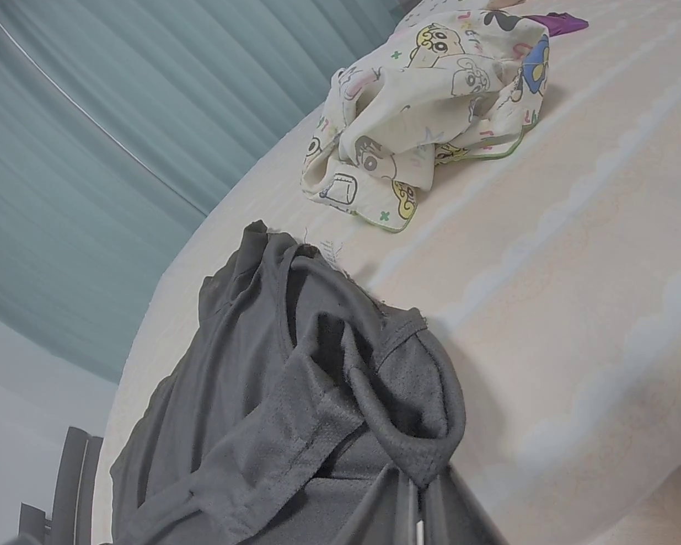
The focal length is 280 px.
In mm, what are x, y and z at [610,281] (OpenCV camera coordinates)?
(113, 0, 88)

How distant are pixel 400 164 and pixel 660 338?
0.19 metres

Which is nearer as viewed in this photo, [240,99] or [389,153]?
[389,153]

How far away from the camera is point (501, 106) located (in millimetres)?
187

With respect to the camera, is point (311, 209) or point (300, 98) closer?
point (311, 209)

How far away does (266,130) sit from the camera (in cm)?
151.5

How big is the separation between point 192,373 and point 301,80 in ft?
5.18

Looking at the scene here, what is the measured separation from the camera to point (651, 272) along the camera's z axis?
2.96 inches

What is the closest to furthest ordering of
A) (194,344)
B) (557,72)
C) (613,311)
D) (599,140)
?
(613,311)
(599,140)
(557,72)
(194,344)

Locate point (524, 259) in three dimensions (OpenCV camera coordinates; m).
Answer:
(0.092, -0.009, 0.127)

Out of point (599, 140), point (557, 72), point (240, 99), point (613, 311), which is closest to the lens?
point (613, 311)

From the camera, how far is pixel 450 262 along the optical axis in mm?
163

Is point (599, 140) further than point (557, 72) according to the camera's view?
No

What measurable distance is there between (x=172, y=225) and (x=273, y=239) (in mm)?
1655

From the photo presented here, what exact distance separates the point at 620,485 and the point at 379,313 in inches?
5.40

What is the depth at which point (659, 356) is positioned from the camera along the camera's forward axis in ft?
0.19

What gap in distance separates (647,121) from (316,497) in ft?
1.01

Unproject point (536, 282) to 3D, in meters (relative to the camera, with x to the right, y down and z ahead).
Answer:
(0.092, 0.002, 0.114)

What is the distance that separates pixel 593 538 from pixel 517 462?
0.04 m

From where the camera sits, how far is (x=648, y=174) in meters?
0.10

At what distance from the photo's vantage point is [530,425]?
0.08 meters

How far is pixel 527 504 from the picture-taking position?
2.61 inches

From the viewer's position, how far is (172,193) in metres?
1.57
